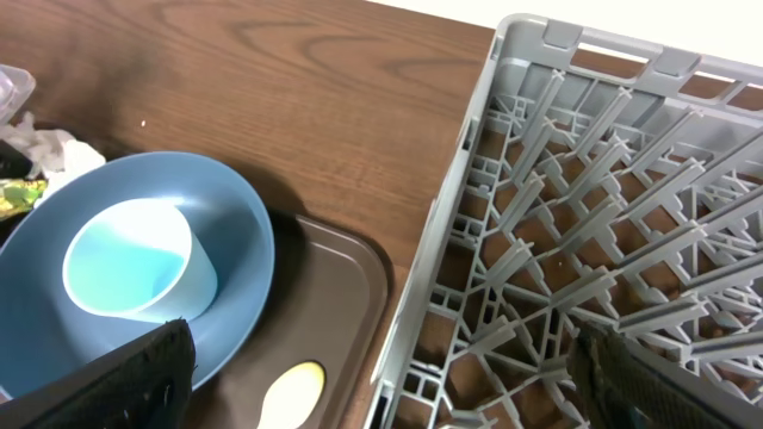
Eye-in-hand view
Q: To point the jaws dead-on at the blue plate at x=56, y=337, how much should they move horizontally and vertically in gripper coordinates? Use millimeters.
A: 241 millimeters to the left, 133 millimeters down.
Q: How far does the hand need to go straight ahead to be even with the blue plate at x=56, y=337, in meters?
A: 0.148 meters.
